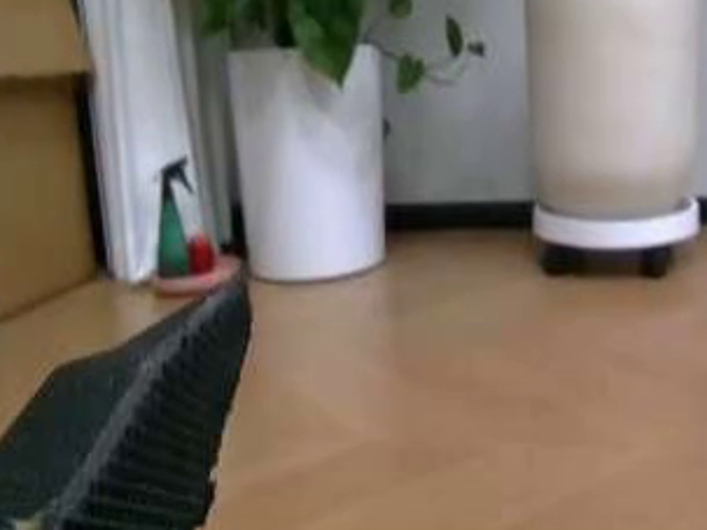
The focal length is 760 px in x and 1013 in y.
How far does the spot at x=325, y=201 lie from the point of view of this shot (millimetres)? 1828mm
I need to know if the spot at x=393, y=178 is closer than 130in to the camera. yes
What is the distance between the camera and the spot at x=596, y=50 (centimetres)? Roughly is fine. 153cm
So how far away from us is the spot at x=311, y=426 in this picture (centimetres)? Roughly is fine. 114cm
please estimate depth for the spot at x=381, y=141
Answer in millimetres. 1931mm
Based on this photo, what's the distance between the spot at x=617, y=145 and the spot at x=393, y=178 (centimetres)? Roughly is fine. 86cm
